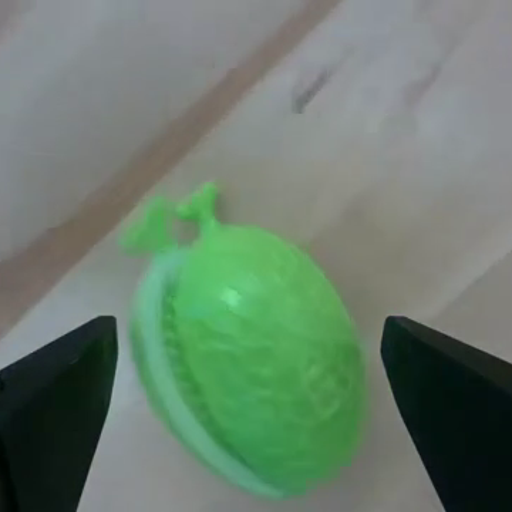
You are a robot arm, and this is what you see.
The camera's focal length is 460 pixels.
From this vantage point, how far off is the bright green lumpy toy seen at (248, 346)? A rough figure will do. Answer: About 12 cm.
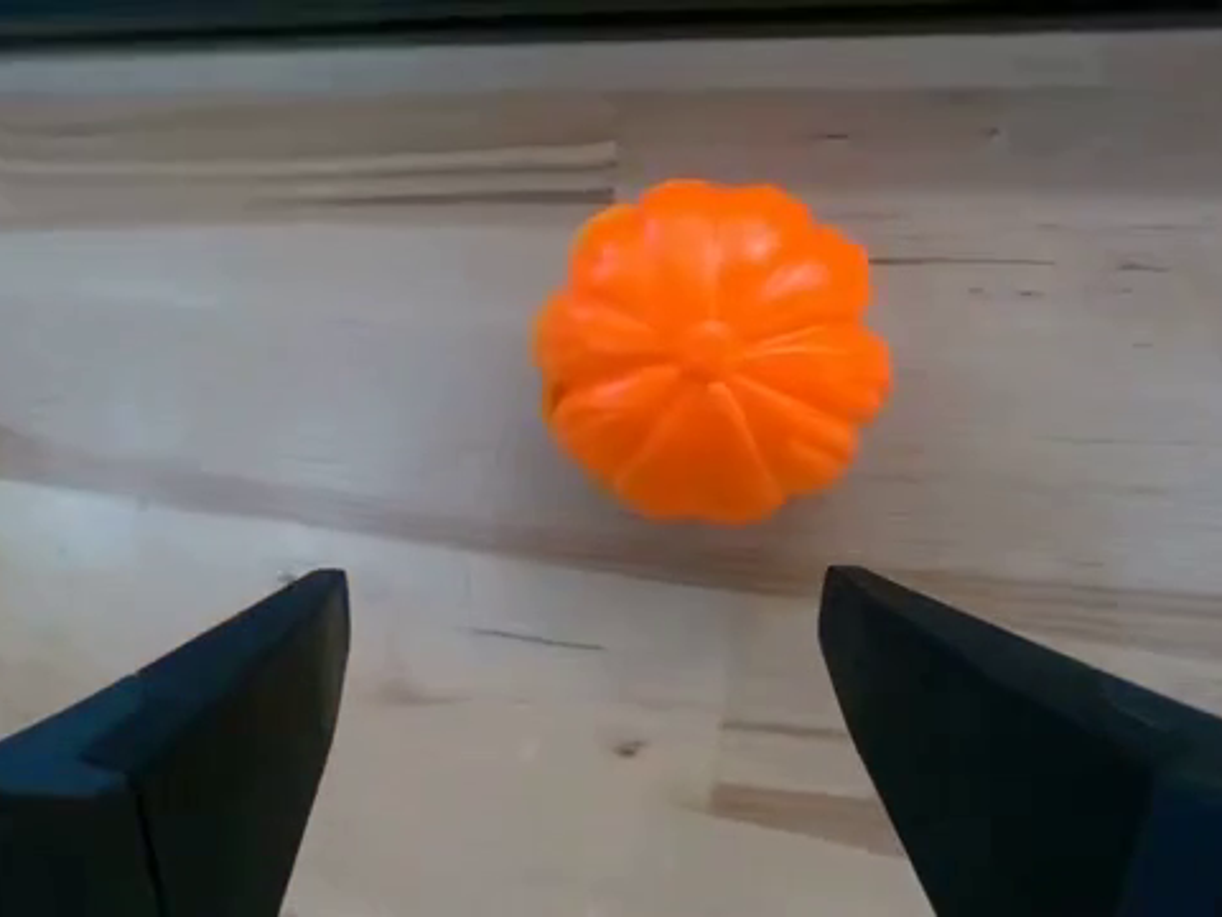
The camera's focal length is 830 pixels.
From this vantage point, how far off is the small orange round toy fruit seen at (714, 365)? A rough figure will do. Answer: About 11 cm.
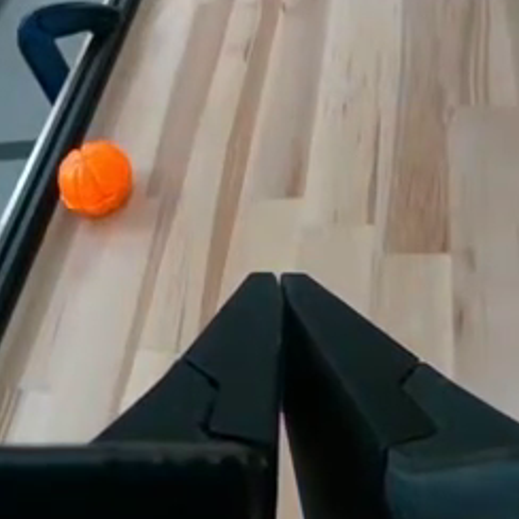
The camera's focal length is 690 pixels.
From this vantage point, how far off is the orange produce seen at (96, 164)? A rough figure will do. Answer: About 47 cm.
